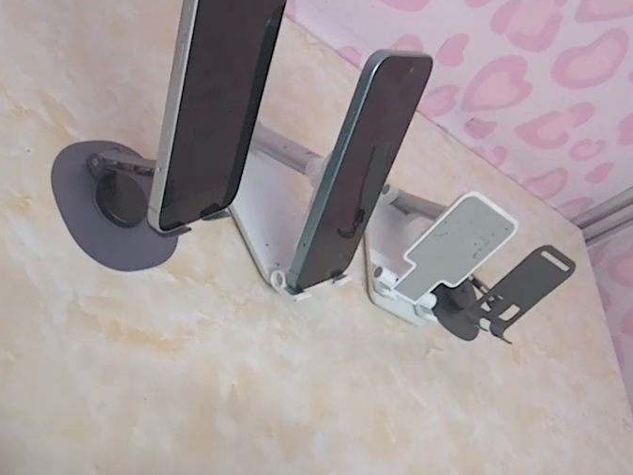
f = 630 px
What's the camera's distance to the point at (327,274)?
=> 45.5 cm
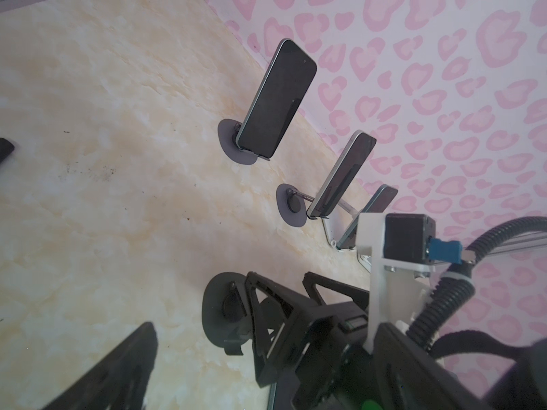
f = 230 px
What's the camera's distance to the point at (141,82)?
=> 30.9 cm
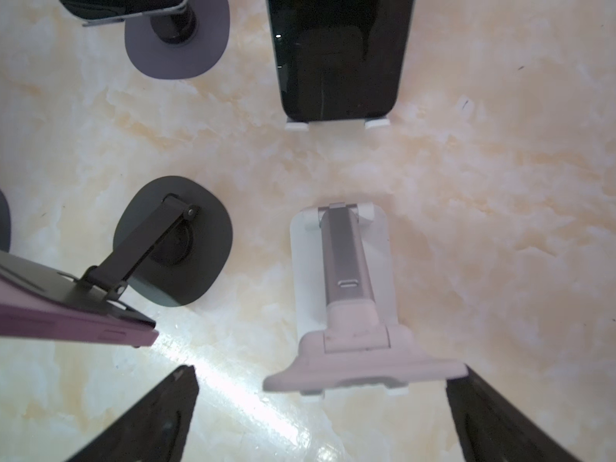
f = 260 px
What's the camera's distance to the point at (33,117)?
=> 20.9 cm
